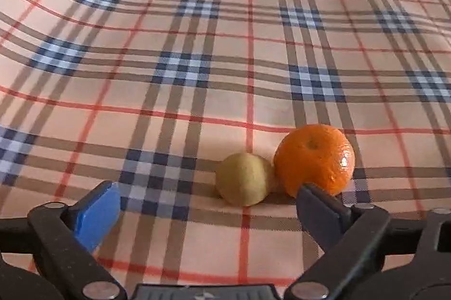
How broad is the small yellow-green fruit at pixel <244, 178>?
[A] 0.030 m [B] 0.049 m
A
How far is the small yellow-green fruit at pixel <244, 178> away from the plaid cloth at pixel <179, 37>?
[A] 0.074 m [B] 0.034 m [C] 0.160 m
C
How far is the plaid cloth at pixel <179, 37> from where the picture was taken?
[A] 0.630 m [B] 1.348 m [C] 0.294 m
C
